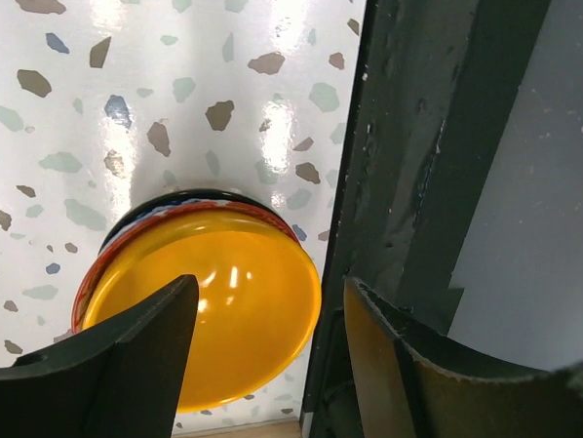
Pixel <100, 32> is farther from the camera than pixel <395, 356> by 11.5 centimetres.
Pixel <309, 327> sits 20.3 centimetres from the camera.
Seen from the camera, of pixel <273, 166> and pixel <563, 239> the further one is pixel <563, 239>.
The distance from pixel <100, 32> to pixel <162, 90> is 4.0 centimetres.
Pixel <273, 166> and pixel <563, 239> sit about 27.1 centimetres from each other.
